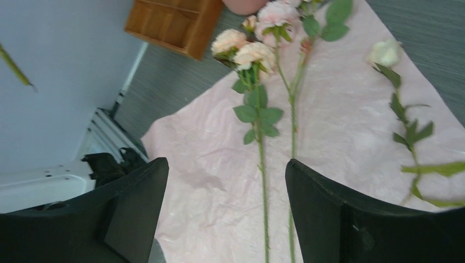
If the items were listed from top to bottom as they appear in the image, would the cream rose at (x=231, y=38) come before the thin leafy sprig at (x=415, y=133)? Yes
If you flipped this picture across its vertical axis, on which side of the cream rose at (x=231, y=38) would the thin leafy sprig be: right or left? Left
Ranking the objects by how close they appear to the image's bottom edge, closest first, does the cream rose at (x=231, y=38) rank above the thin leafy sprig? No
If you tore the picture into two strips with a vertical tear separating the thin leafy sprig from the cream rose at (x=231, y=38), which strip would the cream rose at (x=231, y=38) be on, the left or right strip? Left
